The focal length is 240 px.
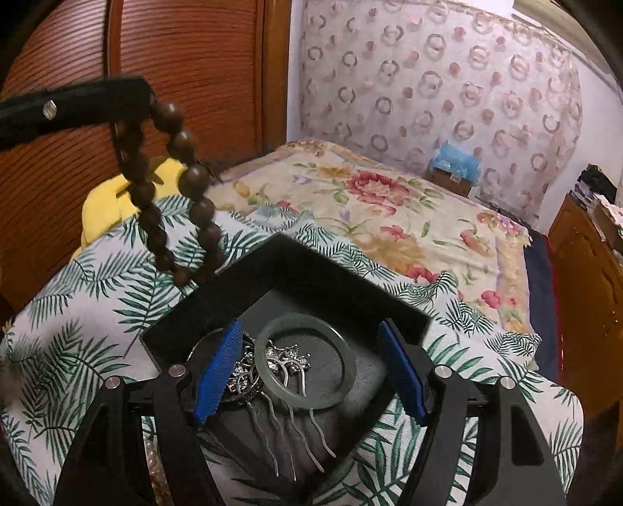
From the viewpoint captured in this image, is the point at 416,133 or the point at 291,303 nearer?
the point at 291,303

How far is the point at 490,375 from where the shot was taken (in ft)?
0.480

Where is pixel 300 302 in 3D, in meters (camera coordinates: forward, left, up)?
(0.195, 0.008, -0.032)

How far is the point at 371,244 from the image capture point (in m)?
0.682

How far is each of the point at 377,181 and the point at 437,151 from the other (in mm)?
965

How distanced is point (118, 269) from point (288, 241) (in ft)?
0.720

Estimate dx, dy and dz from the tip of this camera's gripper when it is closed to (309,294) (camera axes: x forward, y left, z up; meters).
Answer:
(0.055, 0.002, 0.012)

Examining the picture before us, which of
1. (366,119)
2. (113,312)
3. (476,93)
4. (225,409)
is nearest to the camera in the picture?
(225,409)

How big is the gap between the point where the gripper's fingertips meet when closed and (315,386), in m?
0.053

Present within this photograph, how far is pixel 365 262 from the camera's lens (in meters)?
0.620

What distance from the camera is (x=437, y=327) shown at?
0.185 meters

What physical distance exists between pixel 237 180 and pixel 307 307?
0.768 m

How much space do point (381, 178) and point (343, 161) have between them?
0.222 metres

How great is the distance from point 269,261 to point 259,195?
69.7 cm

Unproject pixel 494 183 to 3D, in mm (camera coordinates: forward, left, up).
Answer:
(1335, -1382, 593)

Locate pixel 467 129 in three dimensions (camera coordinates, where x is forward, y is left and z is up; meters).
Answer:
(1.256, -1.141, 0.969)

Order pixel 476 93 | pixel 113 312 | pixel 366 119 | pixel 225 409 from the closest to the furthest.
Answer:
pixel 225 409 → pixel 113 312 → pixel 476 93 → pixel 366 119

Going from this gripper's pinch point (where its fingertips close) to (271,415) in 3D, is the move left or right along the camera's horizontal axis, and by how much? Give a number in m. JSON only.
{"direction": "left", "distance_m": 0.027}

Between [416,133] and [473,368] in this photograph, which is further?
[416,133]

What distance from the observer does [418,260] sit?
0.649 metres

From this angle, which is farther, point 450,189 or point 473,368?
point 450,189

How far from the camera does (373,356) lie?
163 millimetres

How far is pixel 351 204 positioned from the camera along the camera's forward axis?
0.853m

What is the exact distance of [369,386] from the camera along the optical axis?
15.0cm

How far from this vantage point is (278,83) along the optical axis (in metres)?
1.575

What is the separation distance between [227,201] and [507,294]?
96.5cm

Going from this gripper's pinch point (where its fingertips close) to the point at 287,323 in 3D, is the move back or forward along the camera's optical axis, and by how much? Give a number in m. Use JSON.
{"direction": "forward", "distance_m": 0.047}
